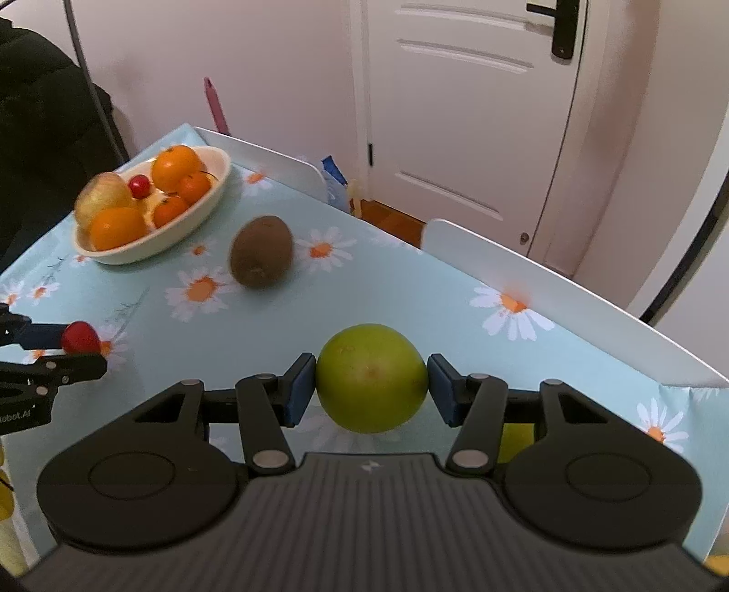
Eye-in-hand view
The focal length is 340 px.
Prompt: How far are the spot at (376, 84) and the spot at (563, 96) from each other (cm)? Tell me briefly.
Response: About 70.4 centimetres apart.

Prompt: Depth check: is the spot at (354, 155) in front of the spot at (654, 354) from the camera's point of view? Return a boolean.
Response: False

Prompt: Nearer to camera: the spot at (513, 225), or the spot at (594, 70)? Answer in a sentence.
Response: The spot at (594, 70) is closer to the camera.

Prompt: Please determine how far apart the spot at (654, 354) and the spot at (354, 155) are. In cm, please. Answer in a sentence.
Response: It comes to 143.6 centimetres.

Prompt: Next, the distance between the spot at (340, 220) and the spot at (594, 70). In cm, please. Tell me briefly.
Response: Roughly 88.8 centimetres.

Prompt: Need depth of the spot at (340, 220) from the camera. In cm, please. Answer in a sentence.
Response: It's roughly 29.2 centimetres from the lens.

